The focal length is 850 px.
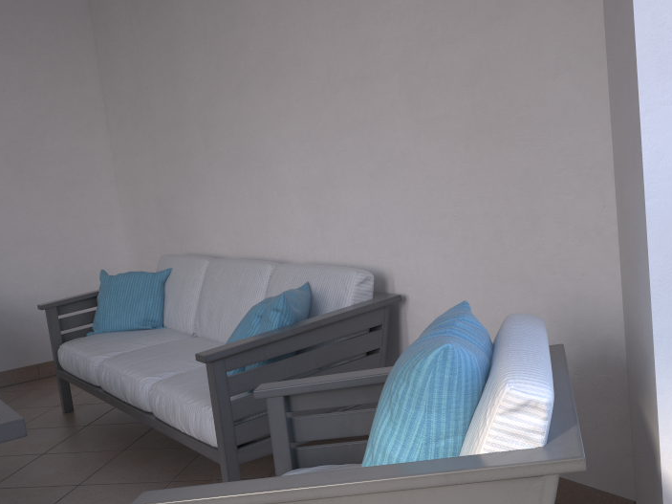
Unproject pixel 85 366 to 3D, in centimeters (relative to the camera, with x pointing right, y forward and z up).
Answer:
(-119, 408, -55)

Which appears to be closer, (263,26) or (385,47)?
(385,47)

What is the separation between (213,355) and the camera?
2755 mm

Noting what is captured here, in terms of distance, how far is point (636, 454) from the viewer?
2279 mm

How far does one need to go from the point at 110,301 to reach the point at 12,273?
1258 mm

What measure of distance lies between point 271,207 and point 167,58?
1281mm

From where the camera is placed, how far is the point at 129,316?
4459 millimetres

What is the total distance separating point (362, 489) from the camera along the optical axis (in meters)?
1.42

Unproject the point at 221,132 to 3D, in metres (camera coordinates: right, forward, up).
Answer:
(-0.57, 4.31, 0.60)

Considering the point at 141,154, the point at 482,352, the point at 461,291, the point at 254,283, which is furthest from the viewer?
the point at 141,154

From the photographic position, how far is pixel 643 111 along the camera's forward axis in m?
1.71

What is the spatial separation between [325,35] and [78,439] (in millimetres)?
2214

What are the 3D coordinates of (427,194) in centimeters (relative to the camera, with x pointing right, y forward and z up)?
(32, 300, 20)

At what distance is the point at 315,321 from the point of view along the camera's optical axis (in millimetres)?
2958

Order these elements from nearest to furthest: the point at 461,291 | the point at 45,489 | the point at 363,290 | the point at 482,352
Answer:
the point at 482,352, the point at 461,291, the point at 363,290, the point at 45,489

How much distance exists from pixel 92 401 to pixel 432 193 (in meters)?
2.69

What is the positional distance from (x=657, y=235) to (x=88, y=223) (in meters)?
4.57

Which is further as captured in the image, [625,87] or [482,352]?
[625,87]

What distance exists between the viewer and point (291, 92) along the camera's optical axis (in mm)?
3679

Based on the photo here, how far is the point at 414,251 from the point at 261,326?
2.04ft

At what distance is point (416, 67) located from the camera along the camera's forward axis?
116 inches

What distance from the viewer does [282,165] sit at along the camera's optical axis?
3840mm

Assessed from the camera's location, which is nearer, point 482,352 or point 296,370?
point 482,352
